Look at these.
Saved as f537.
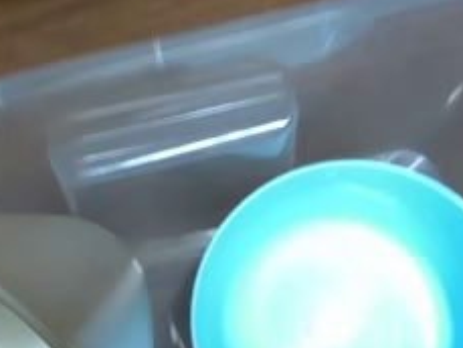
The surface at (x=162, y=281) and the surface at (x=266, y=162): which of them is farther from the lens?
The more distant is the surface at (x=162, y=281).
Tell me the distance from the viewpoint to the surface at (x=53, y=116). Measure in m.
It's about 0.195 metres away.
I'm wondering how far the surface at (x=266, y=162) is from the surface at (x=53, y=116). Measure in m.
About 0.098 metres.
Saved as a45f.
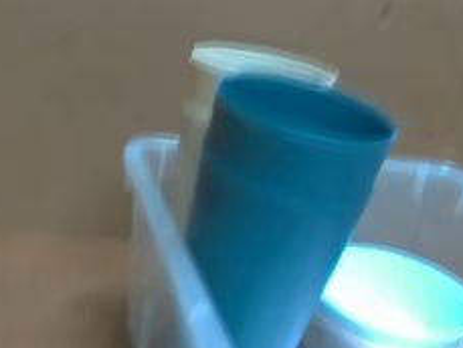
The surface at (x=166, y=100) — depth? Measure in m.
0.595 metres.
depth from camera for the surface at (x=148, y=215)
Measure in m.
About 0.363 metres.
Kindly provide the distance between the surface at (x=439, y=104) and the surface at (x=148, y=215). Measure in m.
About 0.387 metres, straight-line.
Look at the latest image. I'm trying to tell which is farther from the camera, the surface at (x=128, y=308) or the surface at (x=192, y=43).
The surface at (x=192, y=43) is the more distant one.
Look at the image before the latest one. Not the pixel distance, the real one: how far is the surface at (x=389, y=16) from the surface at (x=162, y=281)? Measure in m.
Looks like 0.162 metres.
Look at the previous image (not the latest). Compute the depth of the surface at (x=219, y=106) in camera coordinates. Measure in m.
About 0.216 metres.
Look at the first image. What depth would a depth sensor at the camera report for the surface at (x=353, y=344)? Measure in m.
It's about 0.278 metres away.
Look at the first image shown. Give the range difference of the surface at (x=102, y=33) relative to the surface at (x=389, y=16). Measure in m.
0.146 metres more distance.
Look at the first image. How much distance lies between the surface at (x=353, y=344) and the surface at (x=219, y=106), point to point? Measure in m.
Estimated: 0.125 metres.
